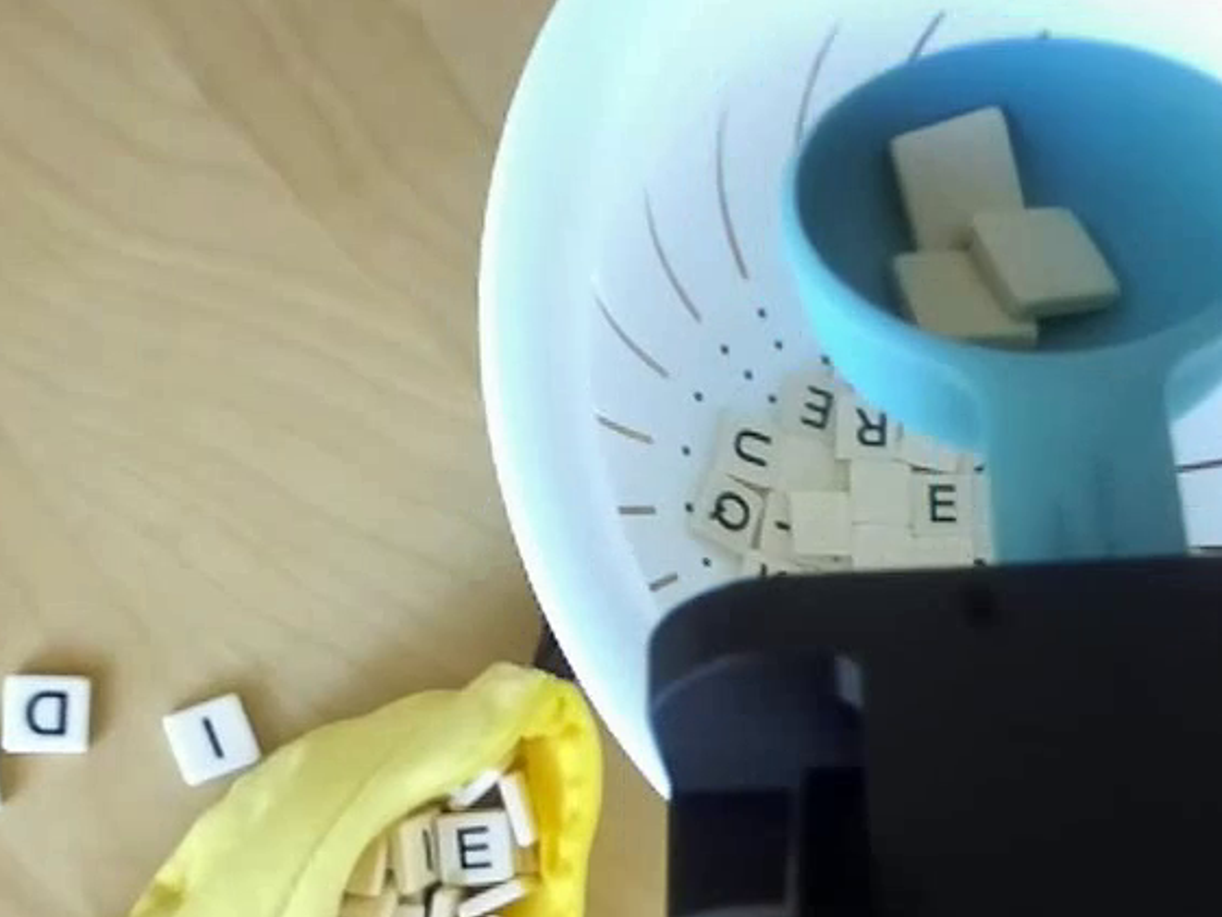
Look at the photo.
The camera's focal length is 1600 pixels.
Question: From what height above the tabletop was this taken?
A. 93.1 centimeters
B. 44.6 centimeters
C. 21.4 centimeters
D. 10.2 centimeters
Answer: B

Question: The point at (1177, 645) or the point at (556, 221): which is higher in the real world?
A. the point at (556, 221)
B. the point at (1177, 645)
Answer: B

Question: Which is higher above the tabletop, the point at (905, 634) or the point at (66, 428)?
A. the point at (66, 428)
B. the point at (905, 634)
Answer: B

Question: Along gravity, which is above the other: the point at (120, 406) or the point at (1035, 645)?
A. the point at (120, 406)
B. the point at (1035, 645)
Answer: B

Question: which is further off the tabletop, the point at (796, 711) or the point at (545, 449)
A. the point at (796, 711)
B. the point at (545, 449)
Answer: A

